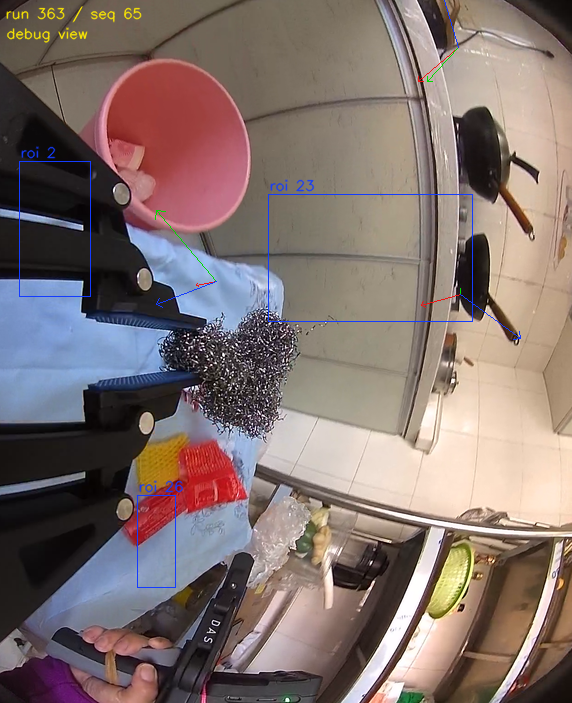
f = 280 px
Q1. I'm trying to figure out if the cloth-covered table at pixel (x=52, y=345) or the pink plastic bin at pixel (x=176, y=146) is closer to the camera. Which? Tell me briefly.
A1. the cloth-covered table

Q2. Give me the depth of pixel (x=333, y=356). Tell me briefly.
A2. 966 millimetres or so.

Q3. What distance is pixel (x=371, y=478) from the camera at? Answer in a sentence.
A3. The camera is 1001 millimetres from pixel (x=371, y=478).

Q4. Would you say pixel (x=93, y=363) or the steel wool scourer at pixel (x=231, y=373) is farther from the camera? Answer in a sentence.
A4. I think pixel (x=93, y=363).

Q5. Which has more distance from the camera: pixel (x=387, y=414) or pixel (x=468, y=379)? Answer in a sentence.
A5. Pixel (x=468, y=379) is the more distant one.

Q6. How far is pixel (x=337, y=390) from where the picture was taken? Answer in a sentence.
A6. It's roughly 1085 millimetres from the lens.

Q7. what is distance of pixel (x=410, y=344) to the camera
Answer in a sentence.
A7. It's roughly 788 millimetres from the lens.

